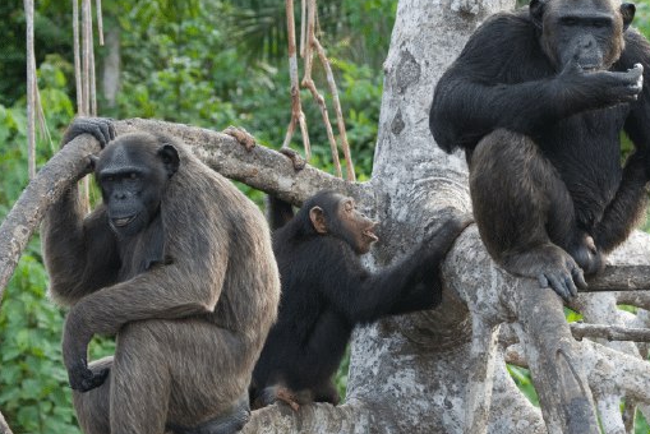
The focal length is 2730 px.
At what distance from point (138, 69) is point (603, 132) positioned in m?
18.8

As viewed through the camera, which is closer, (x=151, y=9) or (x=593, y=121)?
(x=593, y=121)

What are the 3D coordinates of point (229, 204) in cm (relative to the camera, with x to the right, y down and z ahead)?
(-33, -4, 927)

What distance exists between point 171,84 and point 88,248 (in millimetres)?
15957

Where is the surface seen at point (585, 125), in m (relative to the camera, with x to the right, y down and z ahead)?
(0.92, -0.32, 9.62)

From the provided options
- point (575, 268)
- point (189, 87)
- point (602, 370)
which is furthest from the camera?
point (189, 87)

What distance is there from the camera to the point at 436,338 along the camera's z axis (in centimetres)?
1061

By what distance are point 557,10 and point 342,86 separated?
58.8 feet

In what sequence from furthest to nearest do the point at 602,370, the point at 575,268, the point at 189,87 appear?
the point at 189,87 → the point at 602,370 → the point at 575,268

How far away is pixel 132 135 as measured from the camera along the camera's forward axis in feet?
30.3

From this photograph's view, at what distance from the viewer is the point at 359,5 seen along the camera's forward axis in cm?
2346

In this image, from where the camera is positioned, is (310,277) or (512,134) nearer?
(512,134)

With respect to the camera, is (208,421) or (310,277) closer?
(208,421)

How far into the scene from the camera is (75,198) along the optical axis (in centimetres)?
999

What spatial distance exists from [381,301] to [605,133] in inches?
44.9

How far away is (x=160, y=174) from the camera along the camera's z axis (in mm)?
9180

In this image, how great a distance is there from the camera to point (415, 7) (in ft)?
37.5

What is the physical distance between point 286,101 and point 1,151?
25.8ft

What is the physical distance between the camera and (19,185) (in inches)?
767

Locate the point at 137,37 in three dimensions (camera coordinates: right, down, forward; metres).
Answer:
(-1.95, -1.86, 28.34)

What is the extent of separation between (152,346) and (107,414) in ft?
1.66

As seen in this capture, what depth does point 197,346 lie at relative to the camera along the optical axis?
29.2ft

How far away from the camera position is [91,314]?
8.51 m
